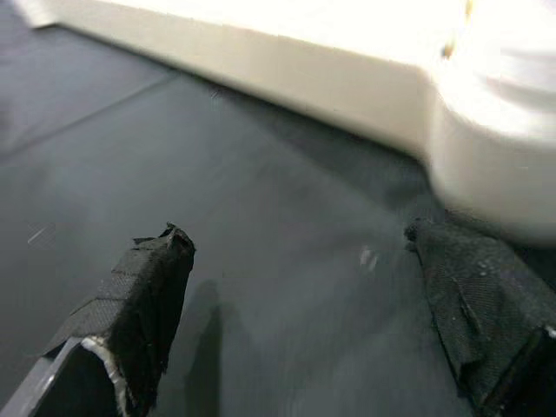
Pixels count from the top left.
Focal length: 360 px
* **point <247, 328> camera distance (cm):** 10.9
* **depth of point <366, 192> (cm):** 13.8
* **est. distance point <253, 109> to point <366, 192> (cm):** 8.5
* **point <120, 240> depth (cm):** 14.8
* **point <169, 275> / point <211, 157> distance (cm):** 9.9
* **camera depth of point <169, 275> (cm):** 8.2
